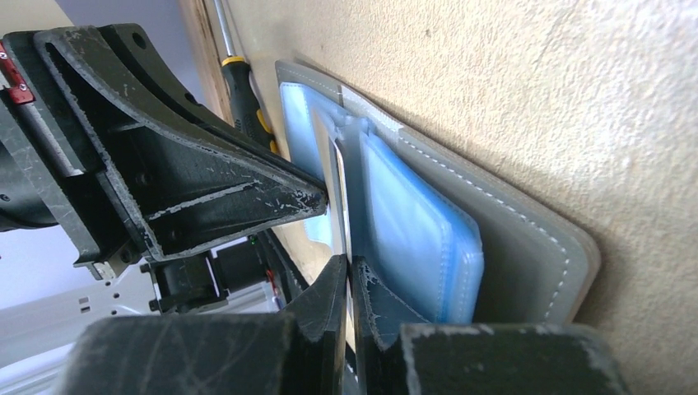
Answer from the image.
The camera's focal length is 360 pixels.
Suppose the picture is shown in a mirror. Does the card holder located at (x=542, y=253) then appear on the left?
Yes

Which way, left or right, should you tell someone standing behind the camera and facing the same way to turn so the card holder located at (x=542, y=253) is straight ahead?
Right

